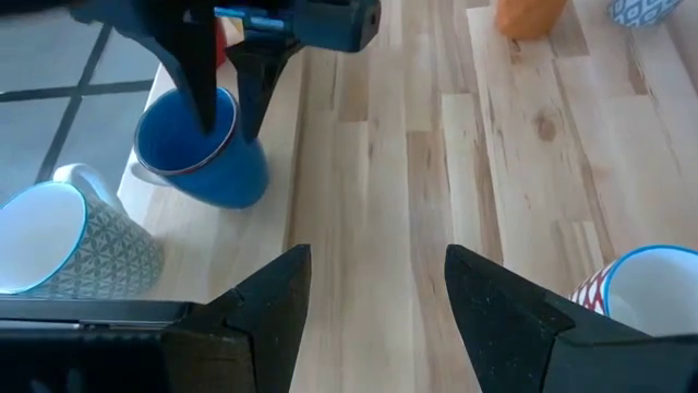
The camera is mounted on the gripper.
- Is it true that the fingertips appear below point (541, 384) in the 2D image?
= no
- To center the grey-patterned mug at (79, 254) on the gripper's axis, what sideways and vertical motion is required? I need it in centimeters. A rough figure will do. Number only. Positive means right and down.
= (-20, 6)
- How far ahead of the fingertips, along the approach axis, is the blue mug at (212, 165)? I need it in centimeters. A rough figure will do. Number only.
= 16
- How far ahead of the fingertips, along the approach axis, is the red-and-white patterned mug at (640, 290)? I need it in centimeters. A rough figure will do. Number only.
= 14
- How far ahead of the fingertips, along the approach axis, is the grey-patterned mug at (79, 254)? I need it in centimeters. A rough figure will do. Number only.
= 12
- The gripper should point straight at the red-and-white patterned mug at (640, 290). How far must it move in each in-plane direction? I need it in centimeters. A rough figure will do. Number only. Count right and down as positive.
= (22, 11)
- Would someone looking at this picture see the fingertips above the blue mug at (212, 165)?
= no
